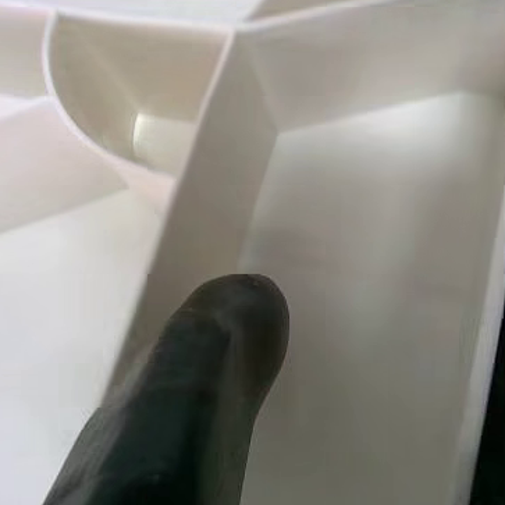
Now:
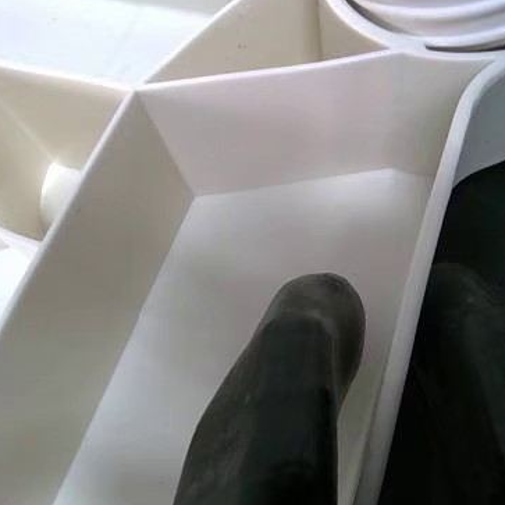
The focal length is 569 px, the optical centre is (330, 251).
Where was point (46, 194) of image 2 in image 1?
[138, 142]
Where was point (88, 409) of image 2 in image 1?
hidden
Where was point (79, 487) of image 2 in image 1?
hidden
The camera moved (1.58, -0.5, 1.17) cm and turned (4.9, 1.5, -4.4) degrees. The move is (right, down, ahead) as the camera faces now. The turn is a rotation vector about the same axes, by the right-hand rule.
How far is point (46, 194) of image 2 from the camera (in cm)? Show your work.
Same point in image 1: (138, 142)
Lens distortion: small
With the camera's turn undone = (138, 142) rotated by (-4.9, -1.5, 4.4) degrees = (131, 176)
Parallax in x = 131 - 46 = 85 px
Pixels from centre = 131 - 330 = -199 px
Depth = (focal length * move right - pixels from centre * move ahead) / parallax = (569 * 1.58 - (-199) * 1.17) / 85 = (899.02 - (-232.83)) / 85 = 1131.85 / 85 = 13.3 cm
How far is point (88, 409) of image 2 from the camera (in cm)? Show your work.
Same point in image 1: hidden, so can't triangulate
Estimated depth ~ 11.7 cm
